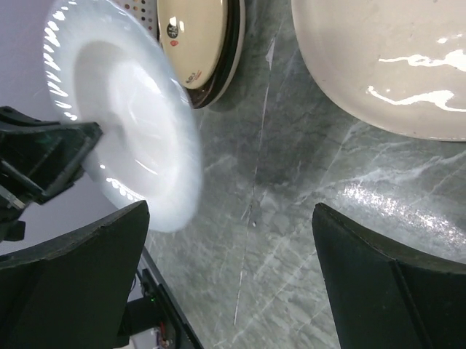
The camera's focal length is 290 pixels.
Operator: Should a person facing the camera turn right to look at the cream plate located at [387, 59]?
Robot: No
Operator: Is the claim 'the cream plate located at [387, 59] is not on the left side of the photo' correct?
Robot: Yes
